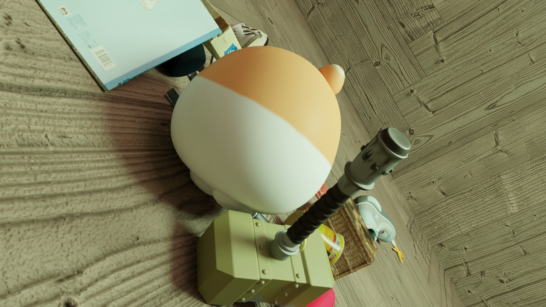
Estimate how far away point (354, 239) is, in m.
0.915
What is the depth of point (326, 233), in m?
0.786
